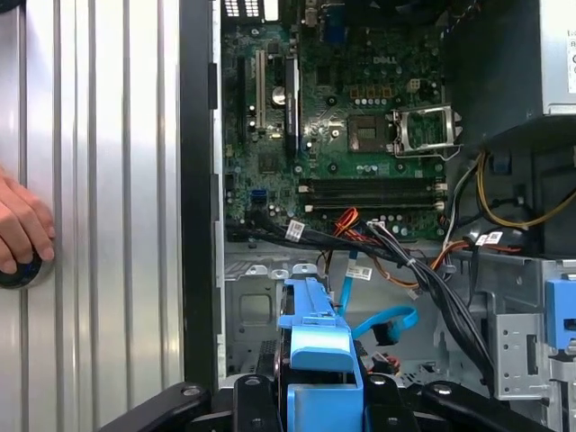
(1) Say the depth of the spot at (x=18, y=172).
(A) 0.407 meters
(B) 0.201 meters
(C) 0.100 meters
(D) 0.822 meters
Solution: A
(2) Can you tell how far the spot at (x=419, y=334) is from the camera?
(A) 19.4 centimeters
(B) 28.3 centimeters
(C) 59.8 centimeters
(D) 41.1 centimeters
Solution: D
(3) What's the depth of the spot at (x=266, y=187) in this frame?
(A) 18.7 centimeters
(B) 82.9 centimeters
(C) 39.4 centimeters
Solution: C
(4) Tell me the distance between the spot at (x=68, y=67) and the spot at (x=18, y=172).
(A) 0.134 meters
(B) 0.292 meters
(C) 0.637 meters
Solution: A
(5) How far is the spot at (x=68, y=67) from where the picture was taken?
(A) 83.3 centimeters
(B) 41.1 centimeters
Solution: B
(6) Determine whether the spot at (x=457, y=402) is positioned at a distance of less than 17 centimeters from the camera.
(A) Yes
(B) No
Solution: A
